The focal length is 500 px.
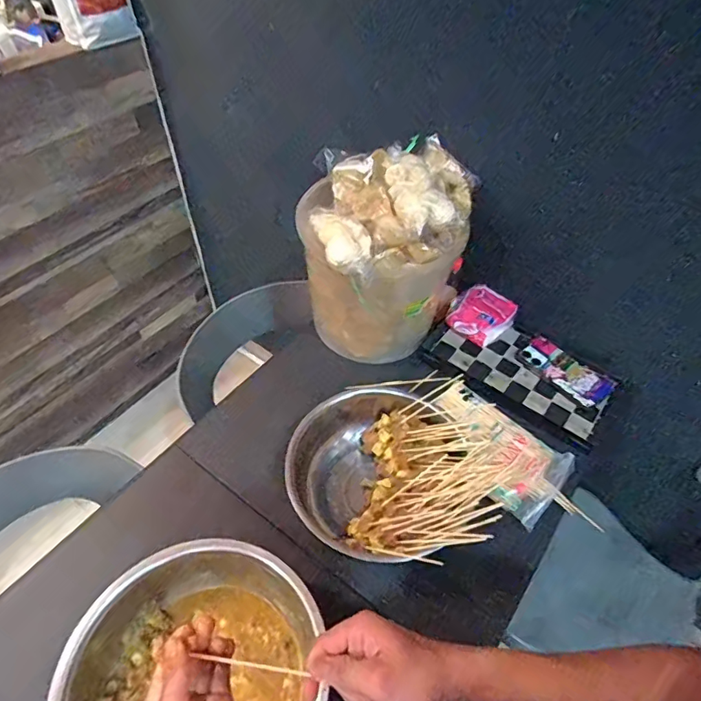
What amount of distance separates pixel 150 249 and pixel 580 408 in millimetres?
1247

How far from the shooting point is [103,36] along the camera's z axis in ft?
3.69

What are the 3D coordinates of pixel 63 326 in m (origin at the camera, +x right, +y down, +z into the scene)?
(-0.813, -0.068, 1.424)

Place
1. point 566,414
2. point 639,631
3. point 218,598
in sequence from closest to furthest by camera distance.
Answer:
point 218,598, point 566,414, point 639,631

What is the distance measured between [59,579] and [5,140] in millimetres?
920

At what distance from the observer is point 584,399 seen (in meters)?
0.89

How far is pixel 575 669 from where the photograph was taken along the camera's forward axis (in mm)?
395

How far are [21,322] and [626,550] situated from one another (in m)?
1.58

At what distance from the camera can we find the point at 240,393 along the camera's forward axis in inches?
40.31

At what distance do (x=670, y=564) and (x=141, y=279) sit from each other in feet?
5.10

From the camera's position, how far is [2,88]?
104.7 centimetres

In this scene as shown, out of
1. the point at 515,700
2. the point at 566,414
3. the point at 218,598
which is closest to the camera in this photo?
the point at 515,700

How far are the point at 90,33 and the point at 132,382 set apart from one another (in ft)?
3.18

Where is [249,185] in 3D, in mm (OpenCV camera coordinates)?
(-265, -434, 1318)

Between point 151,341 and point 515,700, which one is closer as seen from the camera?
point 515,700

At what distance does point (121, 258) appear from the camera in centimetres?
145.1

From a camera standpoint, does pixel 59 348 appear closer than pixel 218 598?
No

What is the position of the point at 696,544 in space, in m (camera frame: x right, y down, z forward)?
(0.716, 0.400, 1.014)

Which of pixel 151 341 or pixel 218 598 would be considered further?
pixel 151 341

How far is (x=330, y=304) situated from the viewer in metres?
0.90

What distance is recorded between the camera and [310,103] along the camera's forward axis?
103.7cm

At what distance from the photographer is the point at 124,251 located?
1.45 meters

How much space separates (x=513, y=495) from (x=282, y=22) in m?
0.98
